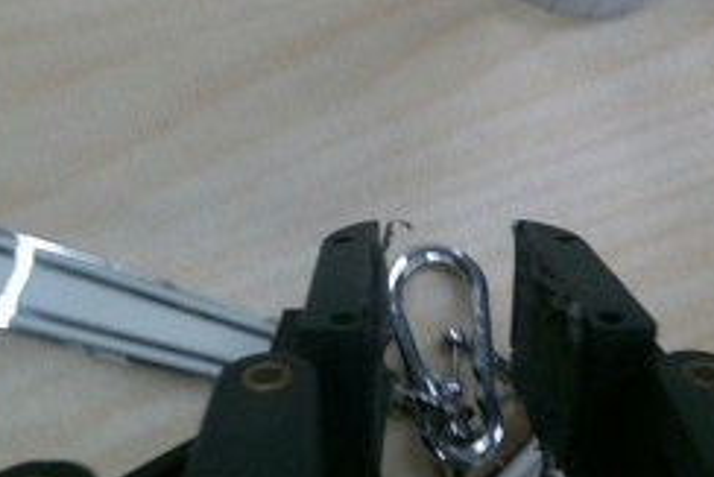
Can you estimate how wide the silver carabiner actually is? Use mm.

17 millimeters

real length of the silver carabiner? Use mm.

46 millimeters

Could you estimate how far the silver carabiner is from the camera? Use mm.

117 millimeters

